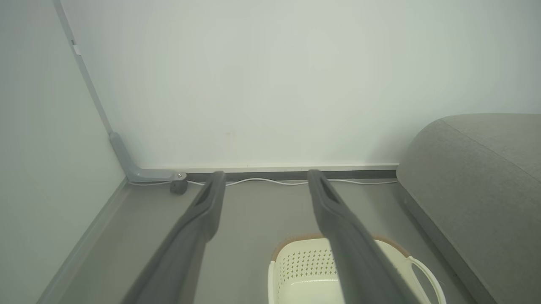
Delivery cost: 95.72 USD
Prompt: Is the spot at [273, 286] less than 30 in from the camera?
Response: yes

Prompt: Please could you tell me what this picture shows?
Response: It shows a gripper's view of a pale-walled room corner, with a light-coloured basket on the floor and something upholstered in grey to the right.

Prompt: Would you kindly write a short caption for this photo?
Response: A robot gripper reaches over a grey floor in the corner of a plain room.

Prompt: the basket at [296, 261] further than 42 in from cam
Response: no

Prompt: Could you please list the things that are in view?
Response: A cream basket with holes, a grey upholstered piece of furniture, a grey stand leg with a caster, a white cable, a pale wall and the gripper's two dark fingers are in view.

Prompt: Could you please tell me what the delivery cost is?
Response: 95.72 USD

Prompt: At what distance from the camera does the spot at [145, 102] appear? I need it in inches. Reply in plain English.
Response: From the lens, the spot at [145, 102] is about 23.9 in away.

